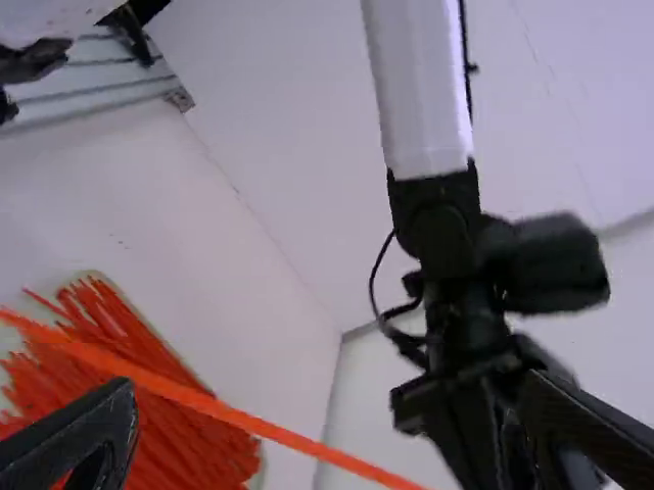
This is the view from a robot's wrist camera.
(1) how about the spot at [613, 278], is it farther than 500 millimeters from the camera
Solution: Yes.
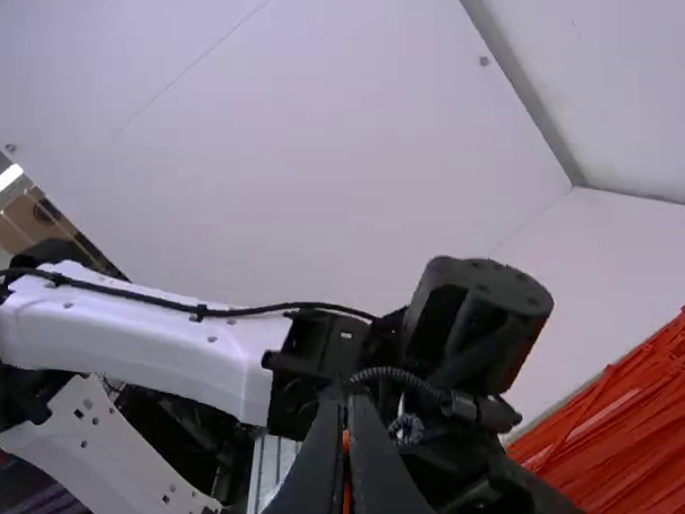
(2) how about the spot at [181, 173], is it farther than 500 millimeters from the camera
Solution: Yes.
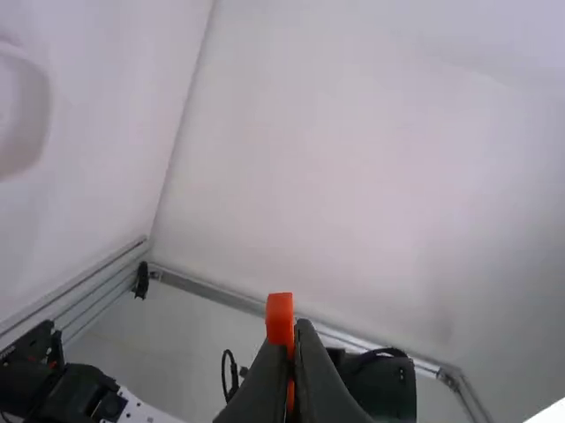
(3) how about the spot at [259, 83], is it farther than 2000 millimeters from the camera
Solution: No.
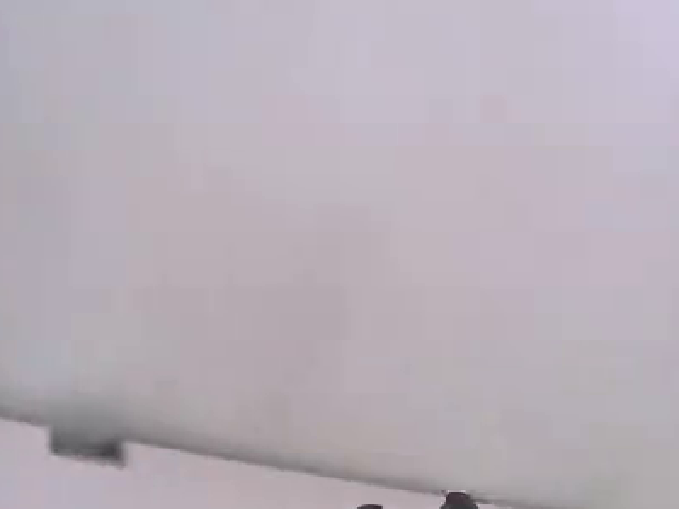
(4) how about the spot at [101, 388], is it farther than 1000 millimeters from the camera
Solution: No.
